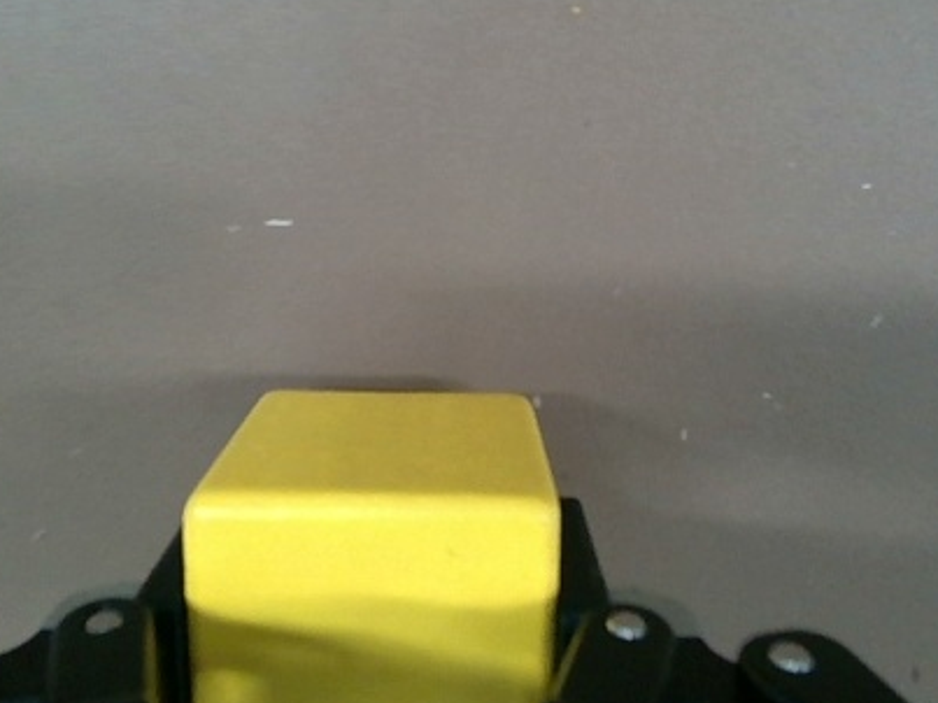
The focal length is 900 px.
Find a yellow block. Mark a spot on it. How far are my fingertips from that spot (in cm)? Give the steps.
Where the fingertips would meet: at (395, 548), depth ≈ 16.4 cm
Yellow block: at (373, 531), depth ≈ 12.1 cm
Forward = object depth - fingertip depth = 12.1 - 16.4 = -4.3 cm
Right of the fingertips ≈ 0.0 cm
Down from the fingertips ≈ -1.8 cm
Total distance = √(forward² + right² + down²) = √((-4.3)² + 0.0² + (-1.8)²) = 4.7 cm
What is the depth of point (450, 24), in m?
0.176
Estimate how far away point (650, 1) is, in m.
0.174
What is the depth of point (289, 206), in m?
0.181
